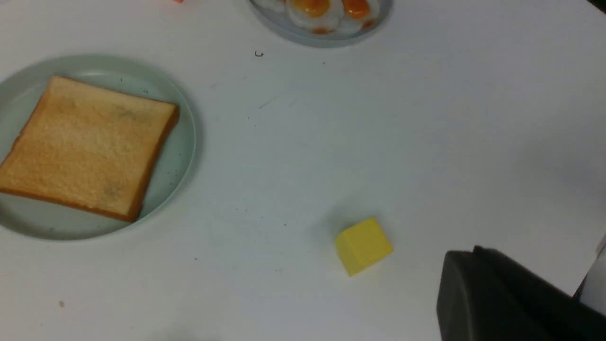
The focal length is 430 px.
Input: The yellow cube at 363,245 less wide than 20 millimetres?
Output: no
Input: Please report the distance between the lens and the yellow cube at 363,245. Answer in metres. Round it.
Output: 0.36 metres
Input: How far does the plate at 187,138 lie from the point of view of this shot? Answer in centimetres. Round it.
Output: 41 centimetres
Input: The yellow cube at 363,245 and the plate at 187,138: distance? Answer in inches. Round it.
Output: 8 inches
